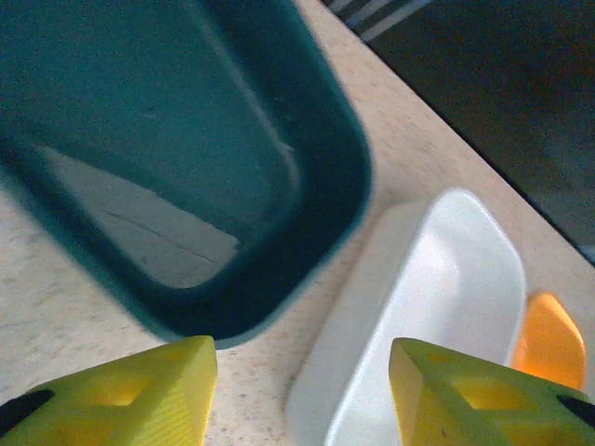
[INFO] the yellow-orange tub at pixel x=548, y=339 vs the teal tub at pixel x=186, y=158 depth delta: 20.4 centimeters
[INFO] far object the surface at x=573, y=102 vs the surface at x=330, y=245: the surface at x=573, y=102
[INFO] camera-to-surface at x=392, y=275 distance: 25.3 centimeters
